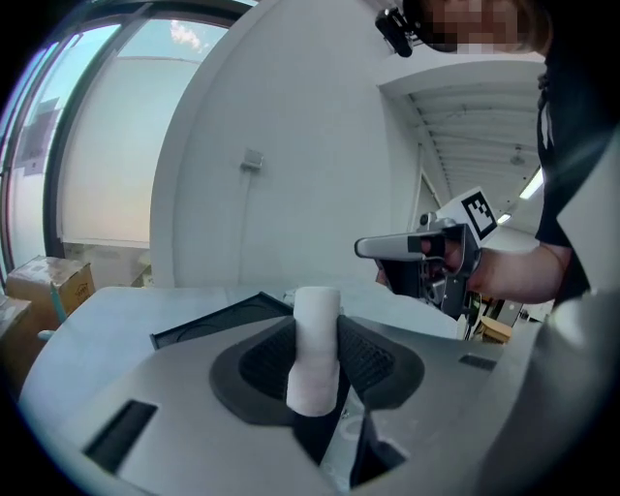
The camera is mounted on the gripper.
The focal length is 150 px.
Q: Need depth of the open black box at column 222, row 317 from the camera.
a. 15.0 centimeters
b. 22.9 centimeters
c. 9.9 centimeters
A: b
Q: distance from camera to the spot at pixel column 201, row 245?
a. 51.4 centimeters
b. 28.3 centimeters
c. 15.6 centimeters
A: a
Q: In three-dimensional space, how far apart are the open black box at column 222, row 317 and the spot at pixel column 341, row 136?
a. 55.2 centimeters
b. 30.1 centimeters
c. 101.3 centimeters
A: c
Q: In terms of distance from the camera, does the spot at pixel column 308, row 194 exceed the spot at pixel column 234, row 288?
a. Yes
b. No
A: a
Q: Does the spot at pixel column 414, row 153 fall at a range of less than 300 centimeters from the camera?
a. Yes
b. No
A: a
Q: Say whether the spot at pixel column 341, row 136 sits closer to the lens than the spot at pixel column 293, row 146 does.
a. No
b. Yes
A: a
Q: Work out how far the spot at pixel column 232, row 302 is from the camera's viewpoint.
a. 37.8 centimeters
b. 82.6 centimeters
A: a
